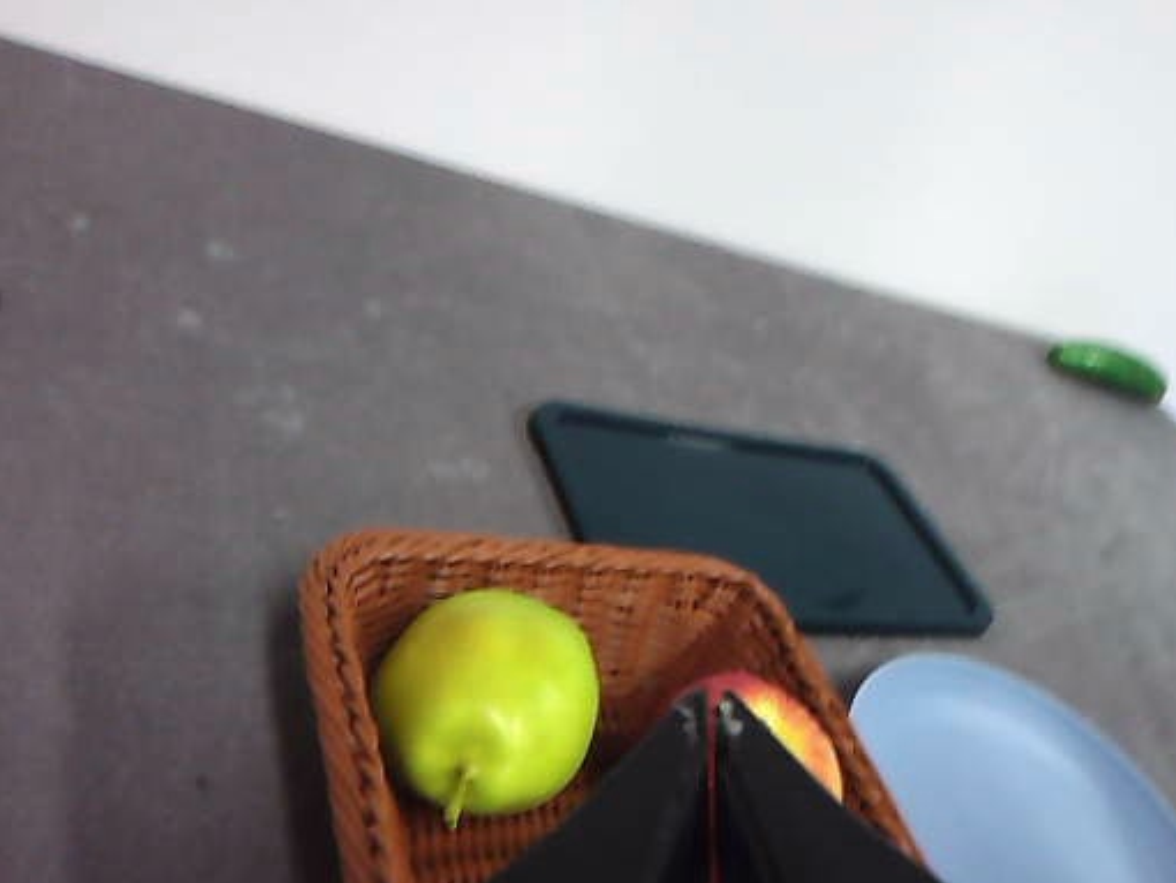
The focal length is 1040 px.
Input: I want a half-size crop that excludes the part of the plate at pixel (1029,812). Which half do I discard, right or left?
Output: right
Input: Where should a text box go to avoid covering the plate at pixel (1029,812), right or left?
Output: left
